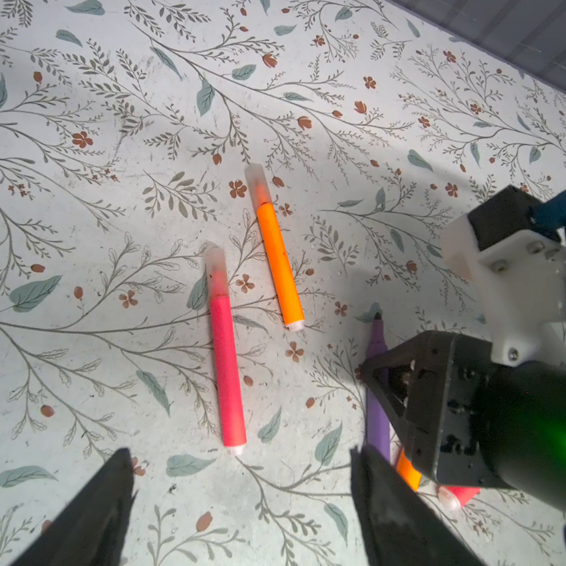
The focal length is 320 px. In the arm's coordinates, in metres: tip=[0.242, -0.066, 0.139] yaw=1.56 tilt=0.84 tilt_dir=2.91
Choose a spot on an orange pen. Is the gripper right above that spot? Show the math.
Orange pen: at (286, 287)
Where the gripper would land: (194, 432)
Offset right in the image ≈ 0.064 m
Offset up in the image ≈ 0.096 m
Image right, in the arm's axes = (cos(yaw), sin(yaw)) = (cos(1.56), sin(1.56)) = (0.011, 1.000)
Image up, in the arm's axes = (-sin(yaw), cos(yaw)) = (-1.000, 0.011)
Move = offset right × image right + offset up × image up = 0.064 × (0.011, 1.000) + 0.096 × (-1.000, 0.011) = (-0.095, 0.065) m
Goal = tip + move = (0.242, -0.066) + (-0.095, 0.065) = (0.147, -0.001) m
Length of the move = √((-0.095)² + 0.065²) = 0.115 m
Lined up (within 0.02 m)? 0.115 ≥ 0.02, so no
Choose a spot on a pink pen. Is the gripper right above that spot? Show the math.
Pink pen: at (220, 301)
Where the gripper would land: (194, 432)
Offset right in the image ≈ 0.013 m
Offset up in the image ≈ 0.082 m
Image right, in the arm's axes = (cos(yaw), sin(yaw)) = (cos(1.56), sin(1.56)) = (0.011, 1.000)
Image up, in the arm's axes = (-sin(yaw), cos(yaw)) = (-1.000, 0.011)
Move = offset right × image right + offset up × image up = 0.013 × (0.011, 1.000) + 0.082 × (-1.000, 0.011) = (-0.082, 0.014) m
Goal = tip + move = (0.242, -0.066) + (-0.082, 0.014) = (0.160, -0.052) m
Length of the move = √((-0.082)² + 0.014²) = 0.083 m
Lined up (within 0.02 m)? 0.083 ≥ 0.02, so no
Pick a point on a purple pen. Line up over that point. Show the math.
Purple pen: at (377, 423)
Where the gripper would land: (194, 432)
Offset right in the image ≈ 0.138 m
Offset up in the image ≈ 0.003 m
Image right, in the arm's axes = (cos(yaw), sin(yaw)) = (cos(1.56), sin(1.56)) = (0.011, 1.000)
Image up, in the arm's axes = (-sin(yaw), cos(yaw)) = (-1.000, 0.011)
Move = offset right × image right + offset up × image up = 0.138 × (0.011, 1.000) + 0.003 × (-1.000, 0.011) = (-0.001, 0.138) m
Goal = tip + move = (0.242, -0.066) + (-0.001, 0.138) = (0.241, 0.072) m
Length of the move = √((-0.001)² + 0.138²) = 0.138 m
Lined up before the move (within 0.02 m)? 0.138 ≥ 0.02, so no
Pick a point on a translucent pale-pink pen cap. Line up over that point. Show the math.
Translucent pale-pink pen cap: at (257, 185)
Where the gripper would land: (194, 432)
Offset right in the image ≈ 0.043 m
Offset up in the image ≈ 0.181 m
Image right, in the arm's axes = (cos(yaw), sin(yaw)) = (cos(1.56), sin(1.56)) = (0.011, 1.000)
Image up, in the arm's axes = (-sin(yaw), cos(yaw)) = (-1.000, 0.011)
Move = offset right × image right + offset up × image up = 0.043 × (0.011, 1.000) + 0.181 × (-1.000, 0.011) = (-0.181, 0.045) m
Goal = tip + move = (0.242, -0.066) + (-0.181, 0.045) = (0.061, -0.021) m
Length of the move = √((-0.181)² + 0.045²) = 0.187 m
Lined up before the move (within 0.02 m)? 0.187 ≥ 0.02, so no
